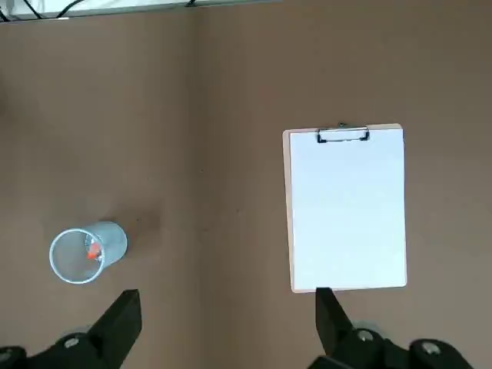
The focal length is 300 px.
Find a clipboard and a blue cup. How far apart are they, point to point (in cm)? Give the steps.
Clipboard: pixel (346, 210), depth ≈ 56.5 cm
Blue cup: pixel (83, 252), depth ≈ 53.3 cm
Difference in the image plane ≈ 48.9 cm
Depth difference = 56.5 − 53.3 = 3.2 cm
Total distance = √(difference in the image plane² + depth difference²) = √(48.9² + 3.2²) = 49.0 cm
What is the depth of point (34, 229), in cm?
56.9
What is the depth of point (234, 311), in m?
0.574
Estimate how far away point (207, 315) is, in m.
0.574
